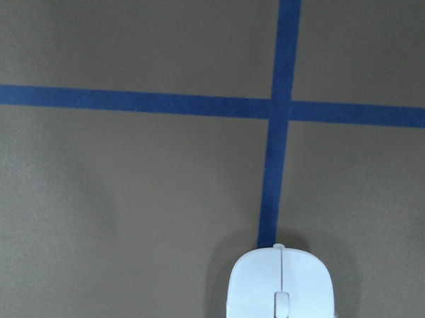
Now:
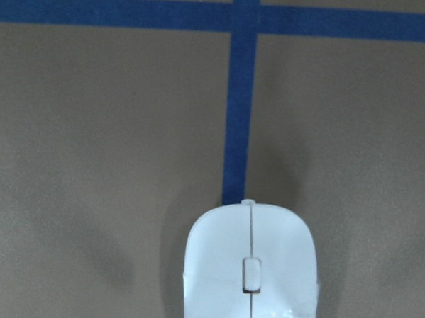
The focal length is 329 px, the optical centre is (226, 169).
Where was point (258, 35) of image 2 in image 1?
[289, 121]
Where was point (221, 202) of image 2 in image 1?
[257, 245]
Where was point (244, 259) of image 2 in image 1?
[275, 293]
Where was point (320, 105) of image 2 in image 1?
[336, 173]
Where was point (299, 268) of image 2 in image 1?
[319, 301]
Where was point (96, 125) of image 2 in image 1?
[164, 184]
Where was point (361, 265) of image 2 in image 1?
[372, 301]
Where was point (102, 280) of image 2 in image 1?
[157, 305]
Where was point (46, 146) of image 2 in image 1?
[125, 198]
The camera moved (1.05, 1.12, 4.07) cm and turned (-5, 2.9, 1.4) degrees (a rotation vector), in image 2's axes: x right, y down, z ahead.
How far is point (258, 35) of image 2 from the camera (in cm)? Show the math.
Match in image 1: (289, 121)
Lens distortion: small
Corrected for the turn = (289, 121) rotated by (5, -2.9, -1.4) degrees = (271, 90)
Parallax in y = 90 − 35 = 55 px
Pixels from centre = 90 − 169 = -79 px
Depth = (focal length × move down − pixels from centre × move ahead) / parallax = (329 × 1.12 − (-79) × 4.07) / 55 = (368.48 − (-321.53)) / 55 = 690.01 / 55 = 12.5 cm
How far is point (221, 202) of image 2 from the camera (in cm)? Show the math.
Match in image 1: (257, 245)
Lens distortion: small
Corrected for the turn = (257, 245) rotated by (5, -2.9, -1.4) degrees = (241, 215)
Parallax in x = 241 − 221 = 20 px
Pixels from centre = 241 − 226 = 15 px
Depth = (focal length × move right − pixels from centre × move ahead) / parallax = (329 × 1.05 − 15 × 4.07) / 20 = (345.45 − 61.05) / 20 = 284.4 / 20 = 14.2 cm
